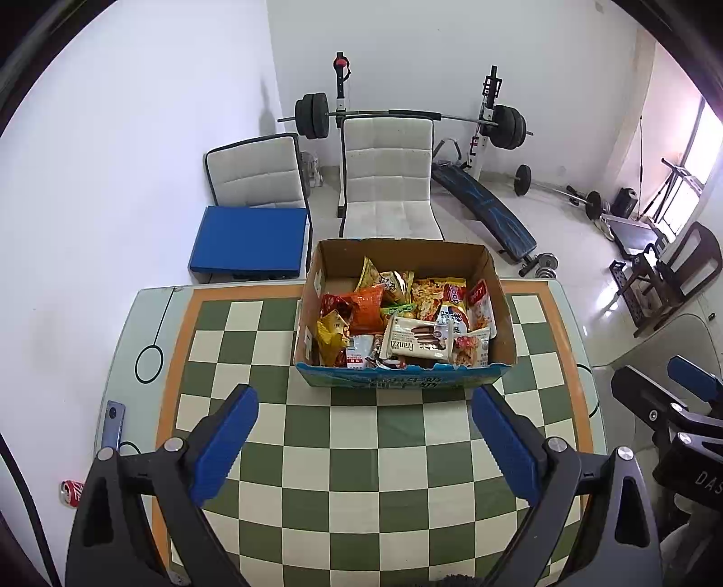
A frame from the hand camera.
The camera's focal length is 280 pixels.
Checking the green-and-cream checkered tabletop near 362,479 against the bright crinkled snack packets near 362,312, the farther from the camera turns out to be the bright crinkled snack packets.
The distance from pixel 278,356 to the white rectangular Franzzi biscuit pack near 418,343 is 10.2 in.
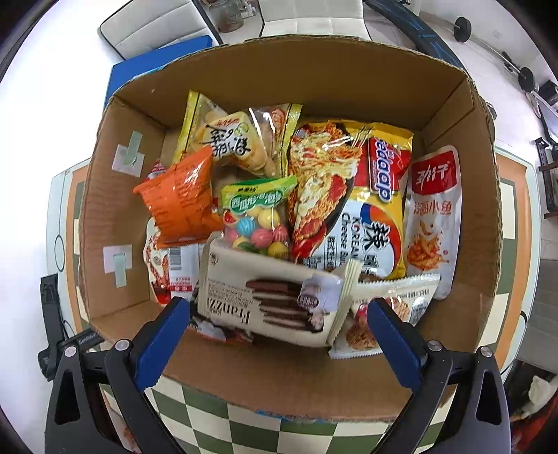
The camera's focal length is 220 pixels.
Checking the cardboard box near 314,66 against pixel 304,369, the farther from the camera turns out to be pixel 304,369.
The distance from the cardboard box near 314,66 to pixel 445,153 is 5.0 in.
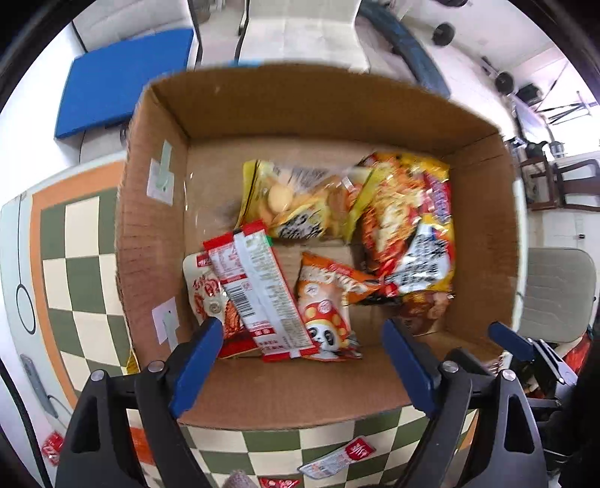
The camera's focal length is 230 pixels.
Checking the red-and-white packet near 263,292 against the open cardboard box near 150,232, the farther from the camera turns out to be the red-and-white packet.
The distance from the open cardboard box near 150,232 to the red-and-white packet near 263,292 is 4.3 in.
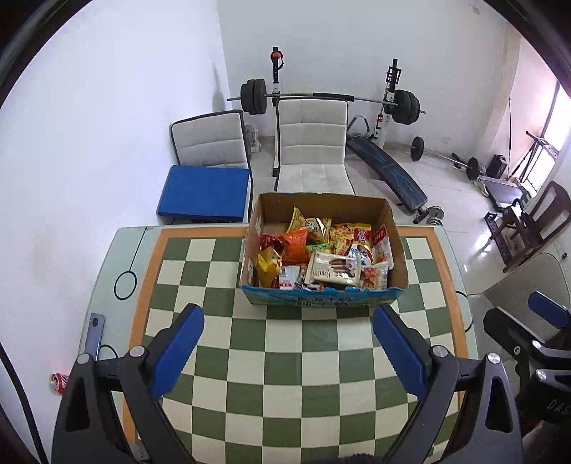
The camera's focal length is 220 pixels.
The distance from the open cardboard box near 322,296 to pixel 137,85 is 42.1 in.
